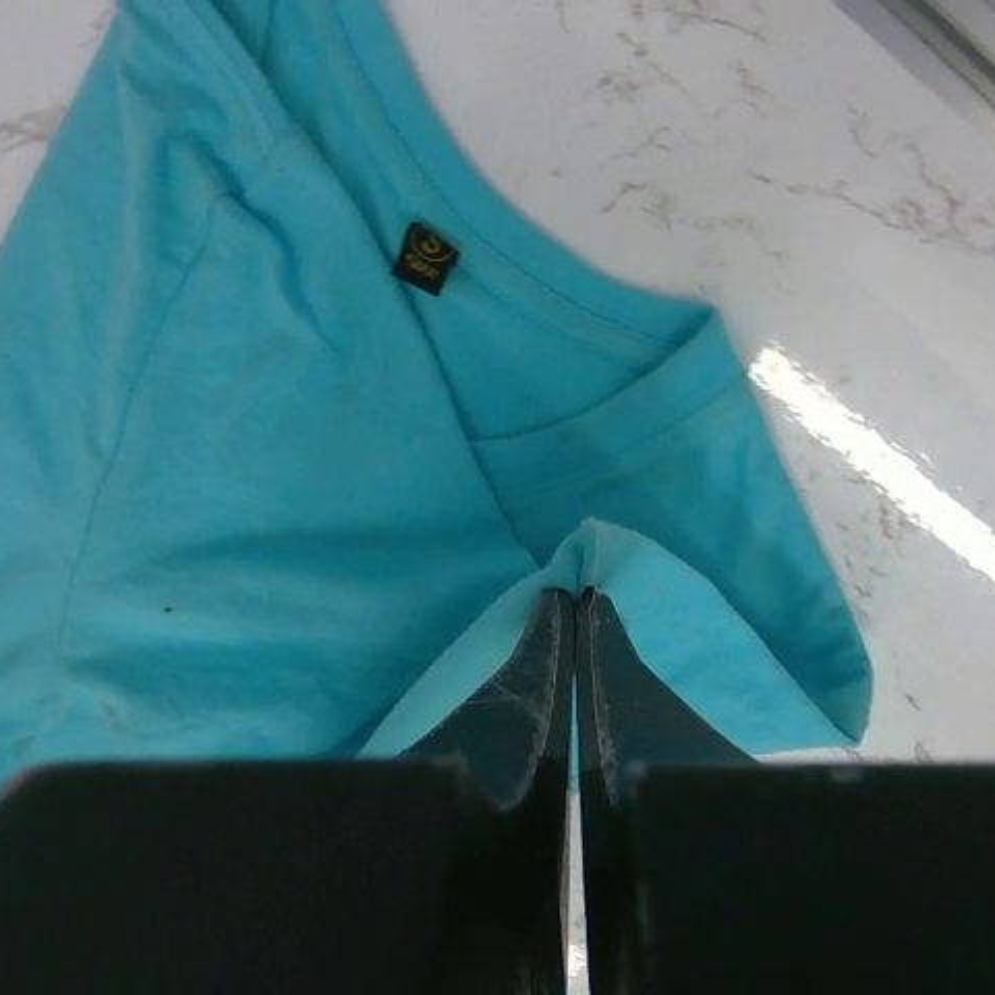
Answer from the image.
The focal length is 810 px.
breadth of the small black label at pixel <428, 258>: 0.014 meters
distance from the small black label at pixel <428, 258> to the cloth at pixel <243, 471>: 0.093 meters
